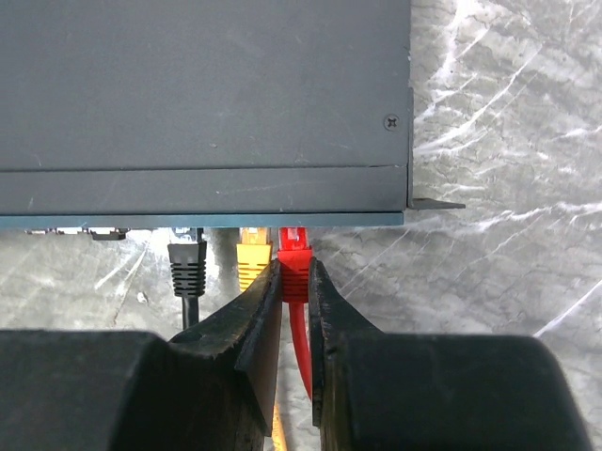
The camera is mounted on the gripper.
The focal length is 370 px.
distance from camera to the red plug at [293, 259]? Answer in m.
Around 0.14 m.
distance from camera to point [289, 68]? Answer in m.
Around 0.12 m.
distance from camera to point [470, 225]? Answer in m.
Around 0.17 m.
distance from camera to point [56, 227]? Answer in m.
Around 0.13 m.
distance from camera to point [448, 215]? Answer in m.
Around 0.17 m.
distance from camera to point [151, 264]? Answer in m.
Around 0.18 m.
